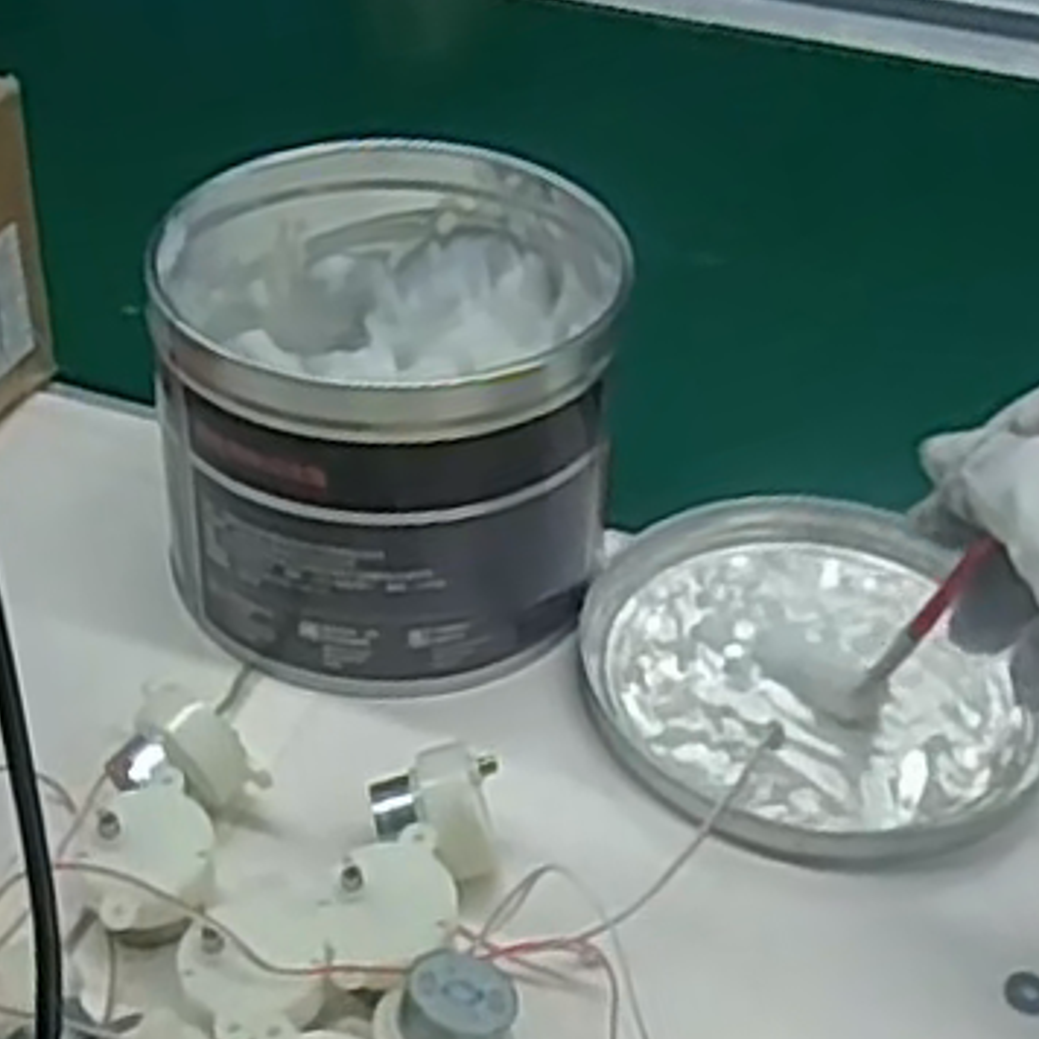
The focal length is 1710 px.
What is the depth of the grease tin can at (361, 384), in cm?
49.1
